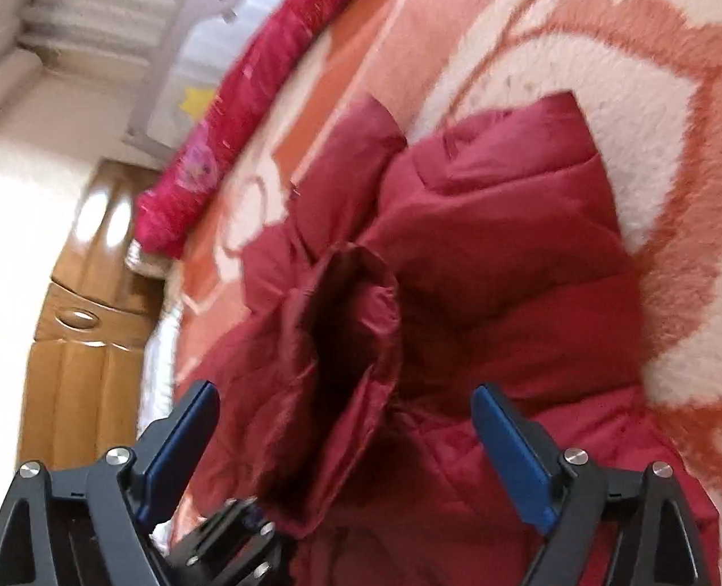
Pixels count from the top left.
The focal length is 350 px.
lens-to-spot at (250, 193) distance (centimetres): 64.7
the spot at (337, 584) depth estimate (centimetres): 16.4
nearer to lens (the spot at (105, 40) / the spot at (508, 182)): spot at (508, 182)
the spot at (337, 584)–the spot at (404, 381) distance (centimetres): 14.5
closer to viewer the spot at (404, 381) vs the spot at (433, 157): spot at (404, 381)
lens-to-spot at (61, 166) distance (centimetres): 119.1
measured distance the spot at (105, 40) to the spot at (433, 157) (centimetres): 234.3
